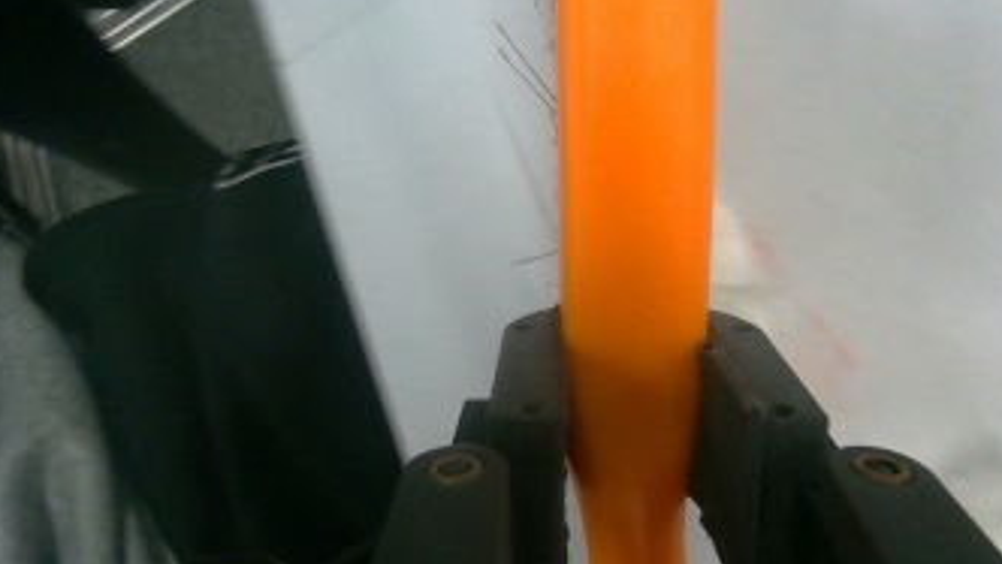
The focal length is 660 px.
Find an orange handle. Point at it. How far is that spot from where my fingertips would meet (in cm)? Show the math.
Where the fingertips would meet: pixel (620, 378), depth ≈ 11.2 cm
Orange handle: pixel (635, 10), depth ≈ 8.3 cm
Ahead = object depth - fingertip depth = 8.3 - 11.2 = -2.9 cm
Right of the fingertips ≈ 0.0 cm
Down from the fingertips ≈ -4.9 cm
Straight-line distance = √(ahead² + right² + down²) = √((-2.9)² + 0.0² + (-4.9)²) = 5.7 cm
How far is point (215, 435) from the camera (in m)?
0.26
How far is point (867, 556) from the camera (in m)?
0.06
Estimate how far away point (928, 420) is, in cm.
14.4
